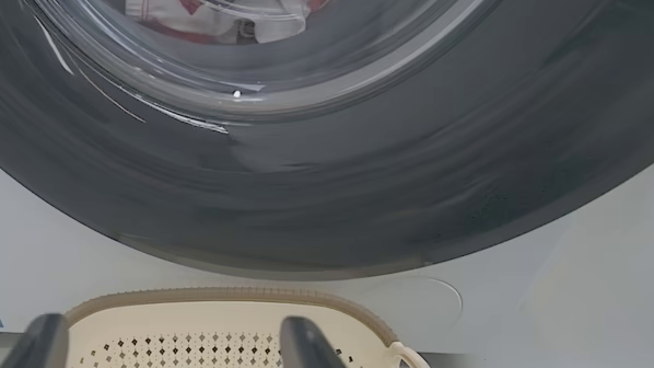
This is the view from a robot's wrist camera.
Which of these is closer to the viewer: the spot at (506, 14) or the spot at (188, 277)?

The spot at (506, 14)

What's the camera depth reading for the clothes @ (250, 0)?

36.3 cm

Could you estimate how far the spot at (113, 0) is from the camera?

34.3 cm

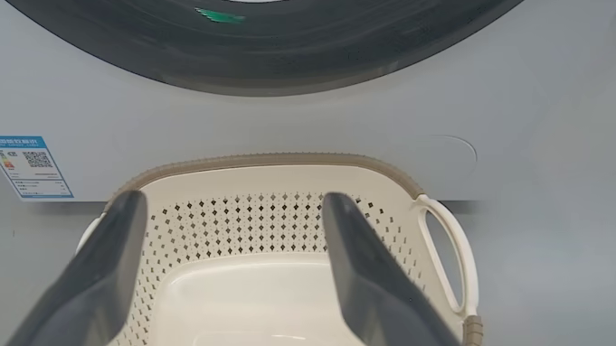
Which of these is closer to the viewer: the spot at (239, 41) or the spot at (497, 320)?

The spot at (239, 41)

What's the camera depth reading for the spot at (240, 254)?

46.4 cm

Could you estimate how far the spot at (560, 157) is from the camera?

63.6 cm

